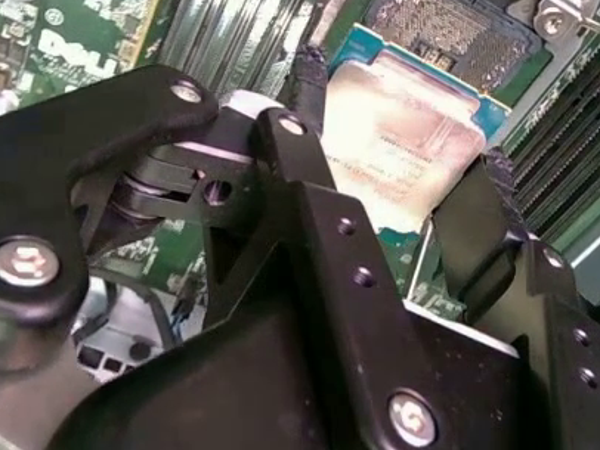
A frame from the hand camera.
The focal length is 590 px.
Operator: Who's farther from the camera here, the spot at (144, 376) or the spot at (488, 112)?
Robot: the spot at (488, 112)
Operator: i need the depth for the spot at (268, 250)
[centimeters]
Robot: 9.2 centimetres
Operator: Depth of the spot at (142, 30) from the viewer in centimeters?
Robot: 15.0 centimetres
